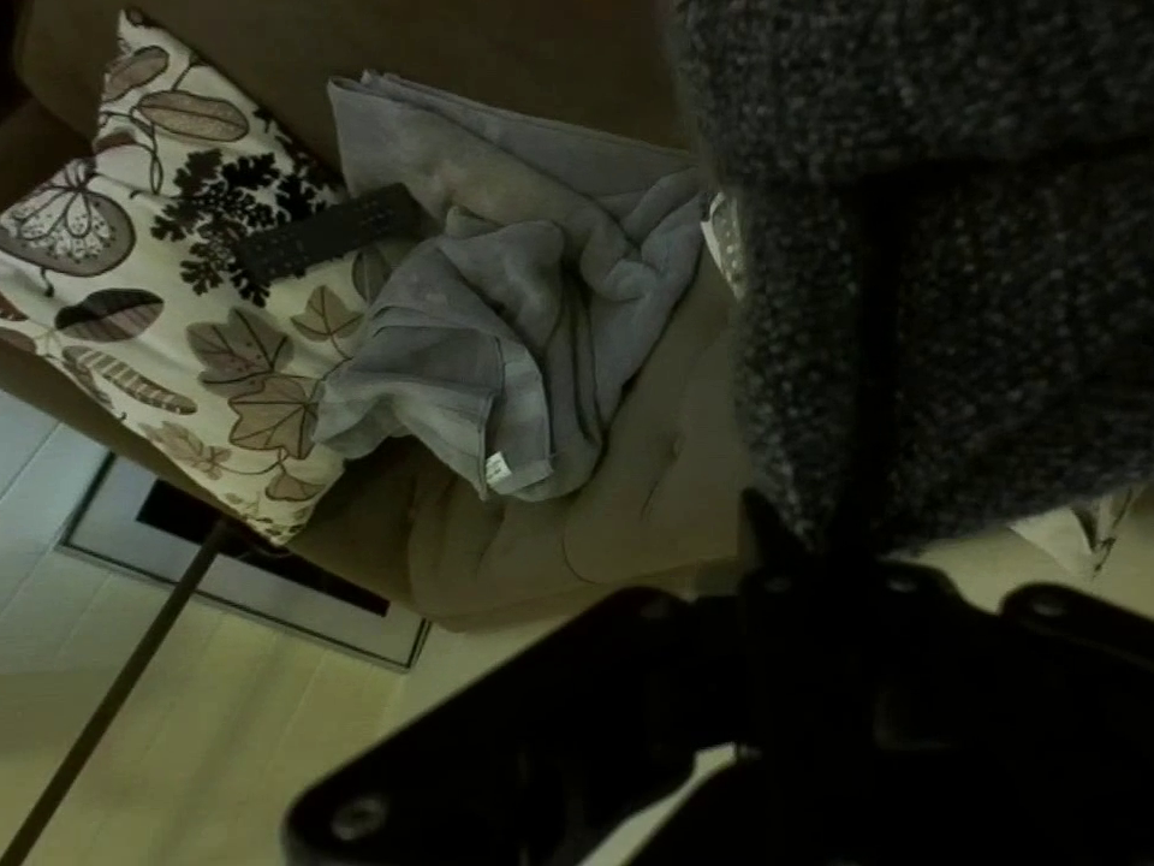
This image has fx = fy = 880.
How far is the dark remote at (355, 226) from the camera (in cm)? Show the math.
Real size ~ 17.9 cm
Endpoints: (238, 263), (421, 206)
Size in pixels = sqrt((421 - 238)**2 + (263 - 206)**2) = 192 px
Depth = focal length * real size / size in pixels = 880 * 17.9 / 192 = 82.0 cm
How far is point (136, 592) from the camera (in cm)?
120.9
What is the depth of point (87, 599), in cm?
117.6
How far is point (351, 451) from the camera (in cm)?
96.2
